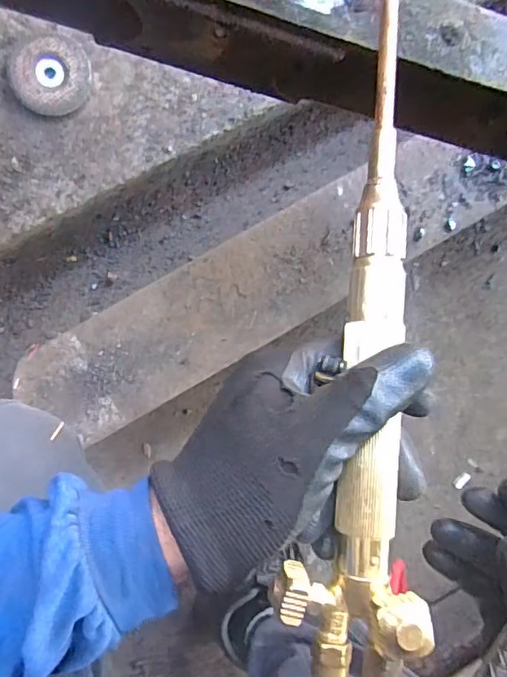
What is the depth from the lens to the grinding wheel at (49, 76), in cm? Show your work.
Edge pixels: (6, 76), (92, 76)
Actual size across the view ≈ 9.9 cm
Size in pixels = 92 - 6 = 86 px
Focal length ≈ 530 px
Distance = focal length · actual size / size in pixels = 530 · 9.9 / 86 = 61.0 cm
